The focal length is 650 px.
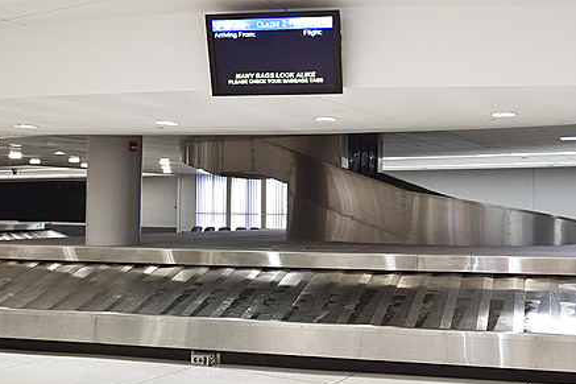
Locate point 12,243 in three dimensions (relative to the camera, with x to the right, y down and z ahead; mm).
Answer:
(-4107, 783, 10848)

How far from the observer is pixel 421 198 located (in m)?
10.2

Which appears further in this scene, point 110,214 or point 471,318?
point 110,214

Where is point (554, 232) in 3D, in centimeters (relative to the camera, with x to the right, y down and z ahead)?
(479, 74, 1104)

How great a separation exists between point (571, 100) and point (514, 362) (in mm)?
2602

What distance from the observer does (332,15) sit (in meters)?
5.55

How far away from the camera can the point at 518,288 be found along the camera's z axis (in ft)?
23.0

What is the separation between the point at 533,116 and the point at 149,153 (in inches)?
513

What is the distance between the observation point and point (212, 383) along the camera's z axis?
21.3 ft

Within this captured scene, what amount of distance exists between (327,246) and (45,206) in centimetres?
3214

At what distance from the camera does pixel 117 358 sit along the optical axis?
789 centimetres

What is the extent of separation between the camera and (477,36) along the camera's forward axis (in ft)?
17.9

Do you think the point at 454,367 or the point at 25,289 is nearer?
the point at 454,367

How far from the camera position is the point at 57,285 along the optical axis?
9300mm

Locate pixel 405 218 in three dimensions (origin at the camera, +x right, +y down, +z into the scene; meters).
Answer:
(1.91, 0.42, 10.24)

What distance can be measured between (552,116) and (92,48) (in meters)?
4.93

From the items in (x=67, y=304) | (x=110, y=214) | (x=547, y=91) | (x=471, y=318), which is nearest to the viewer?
(x=547, y=91)

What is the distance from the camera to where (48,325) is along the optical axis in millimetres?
8350

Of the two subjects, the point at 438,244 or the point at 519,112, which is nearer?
the point at 519,112

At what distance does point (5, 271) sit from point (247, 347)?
4.75m

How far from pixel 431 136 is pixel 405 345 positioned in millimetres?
7713

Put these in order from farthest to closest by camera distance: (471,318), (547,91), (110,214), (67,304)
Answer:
(110,214), (67,304), (471,318), (547,91)

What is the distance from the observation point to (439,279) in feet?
24.8
